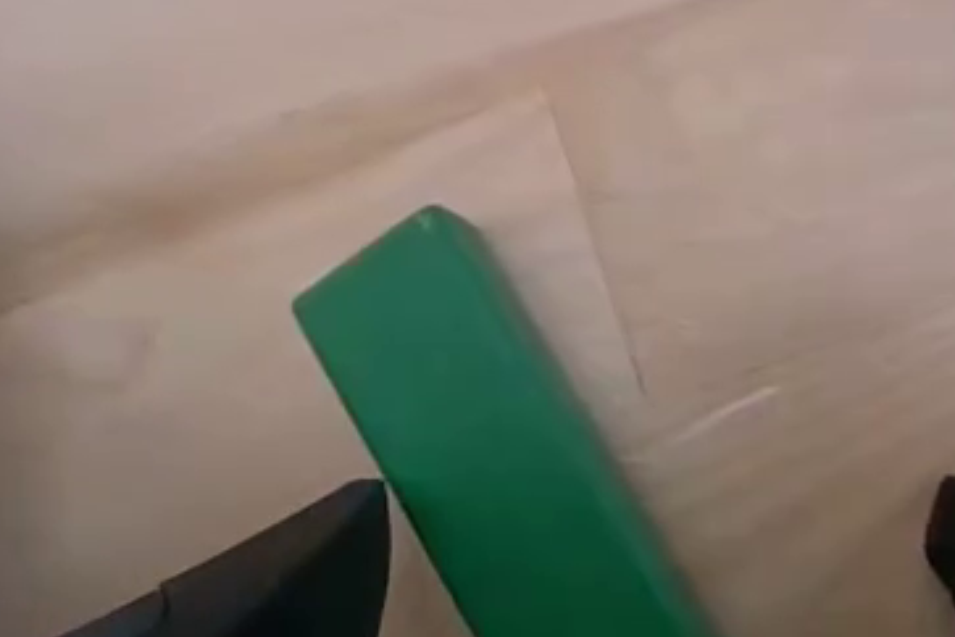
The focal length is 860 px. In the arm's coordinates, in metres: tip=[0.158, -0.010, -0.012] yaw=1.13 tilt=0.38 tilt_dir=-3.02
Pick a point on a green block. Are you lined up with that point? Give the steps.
Green block: pixel (524, 509)
Going straight down, the gripper lands at: (658, 524)
Error right in the image ~ -0.017 m
Error up in the image ~ 0.002 m
Image right, in the arm's axes = (cos(yaw), sin(yaw)) = (cos(1.13), sin(1.13)) = (0.427, 0.904)
Image up, in the arm's axes = (-sin(yaw), cos(yaw)) = (-0.904, 0.427)
Move = error right * image right + error up * image up = -0.017 * (0.427, 0.904) + 0.002 * (-0.904, 0.427) = (-0.009, -0.015) m
Goal = tip + move = (0.158, -0.010) + (-0.009, -0.015) = (0.149, -0.025) m
Length of the move = sqrt((-0.009)**2 + (-0.015)**2) = 0.017 m
Lined up (within 0.02 m)? 0.017 < 0.02, so yes
